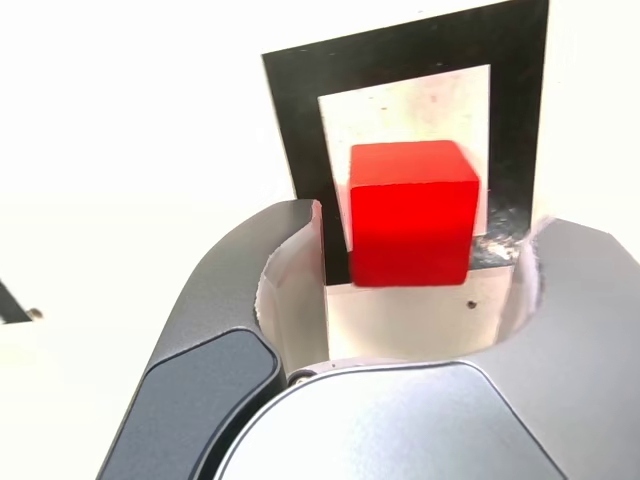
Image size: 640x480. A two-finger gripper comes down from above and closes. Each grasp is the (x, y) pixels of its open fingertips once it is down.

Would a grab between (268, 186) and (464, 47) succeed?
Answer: No

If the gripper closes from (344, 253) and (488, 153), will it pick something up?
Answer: Yes

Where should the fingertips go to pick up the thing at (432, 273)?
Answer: [[323, 203], [482, 197]]

